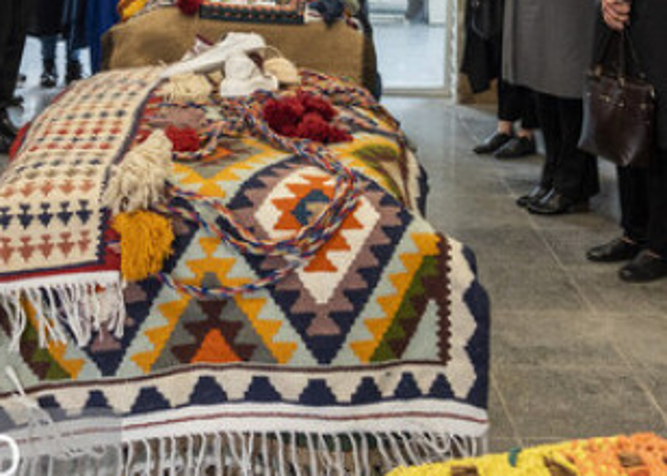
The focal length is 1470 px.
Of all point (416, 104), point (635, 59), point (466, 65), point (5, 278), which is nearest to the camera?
point (5, 278)

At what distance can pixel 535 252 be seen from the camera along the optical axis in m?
5.13

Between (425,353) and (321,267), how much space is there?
24 centimetres

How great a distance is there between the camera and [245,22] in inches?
192

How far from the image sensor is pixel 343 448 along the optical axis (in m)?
2.73

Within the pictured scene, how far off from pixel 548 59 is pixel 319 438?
301 cm

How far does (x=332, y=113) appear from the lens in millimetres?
3474

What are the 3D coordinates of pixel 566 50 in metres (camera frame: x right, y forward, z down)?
(0.85, 5.32, -0.68)

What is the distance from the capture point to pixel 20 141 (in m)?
3.41

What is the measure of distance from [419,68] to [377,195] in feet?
19.8

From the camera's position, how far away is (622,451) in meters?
1.32

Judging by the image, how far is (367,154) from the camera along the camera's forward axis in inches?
126

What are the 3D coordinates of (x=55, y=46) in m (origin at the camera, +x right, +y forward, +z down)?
(-1.59, 8.37, -1.09)

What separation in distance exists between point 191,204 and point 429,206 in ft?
10.7

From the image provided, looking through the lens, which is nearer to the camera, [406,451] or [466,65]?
[406,451]

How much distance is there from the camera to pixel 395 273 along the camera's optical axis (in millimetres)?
2628

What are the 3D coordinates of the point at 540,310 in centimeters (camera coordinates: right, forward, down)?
(63, 448, 22)

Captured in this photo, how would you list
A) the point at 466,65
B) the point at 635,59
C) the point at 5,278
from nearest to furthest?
the point at 5,278 < the point at 635,59 < the point at 466,65

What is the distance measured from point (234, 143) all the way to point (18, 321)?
0.75 meters

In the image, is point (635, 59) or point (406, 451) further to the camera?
point (635, 59)

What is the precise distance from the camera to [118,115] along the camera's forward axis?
323 cm

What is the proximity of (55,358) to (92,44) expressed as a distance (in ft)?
16.1
